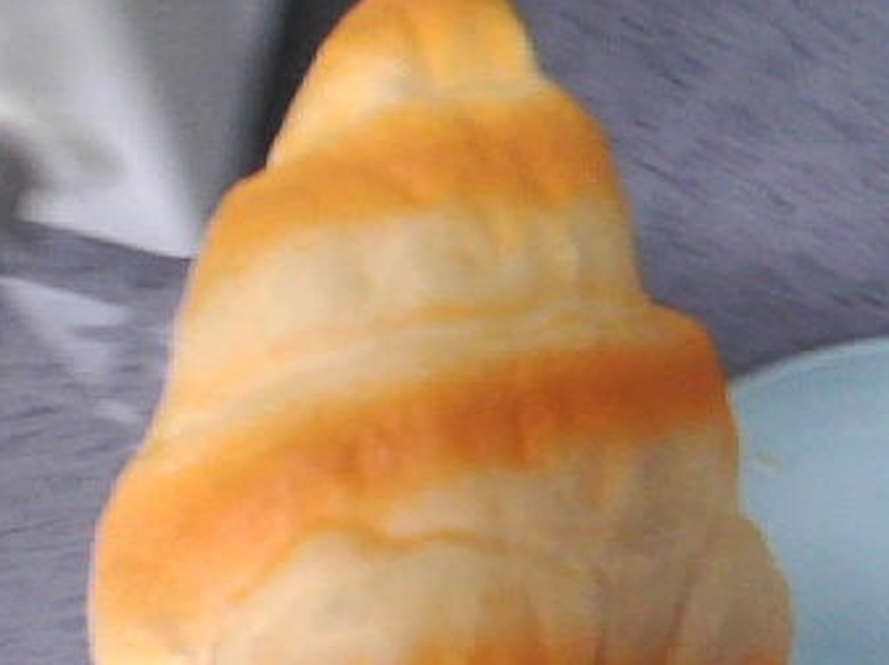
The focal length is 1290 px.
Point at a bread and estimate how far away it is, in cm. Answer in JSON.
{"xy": [433, 492], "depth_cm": 10.1}
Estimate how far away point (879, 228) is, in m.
0.324
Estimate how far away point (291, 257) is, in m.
0.113
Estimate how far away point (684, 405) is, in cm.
11.6
